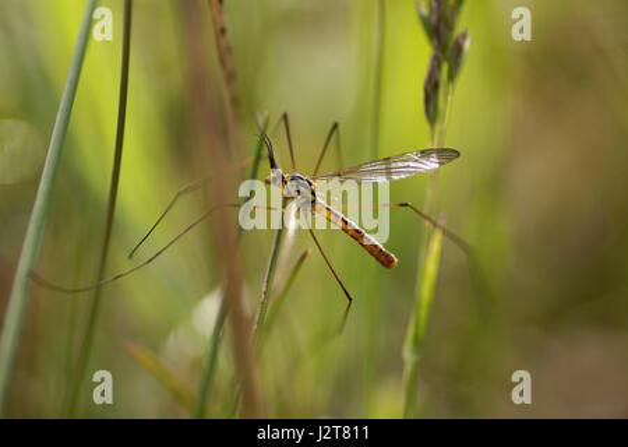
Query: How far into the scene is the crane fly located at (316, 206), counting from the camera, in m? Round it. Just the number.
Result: 0.10
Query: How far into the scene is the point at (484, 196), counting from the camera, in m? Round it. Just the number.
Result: 0.10
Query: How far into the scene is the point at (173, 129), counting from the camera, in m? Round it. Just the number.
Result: 0.10
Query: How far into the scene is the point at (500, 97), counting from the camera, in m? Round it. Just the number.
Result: 0.10
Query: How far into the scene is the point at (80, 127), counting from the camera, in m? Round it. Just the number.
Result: 0.09
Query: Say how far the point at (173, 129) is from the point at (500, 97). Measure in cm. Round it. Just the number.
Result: 4
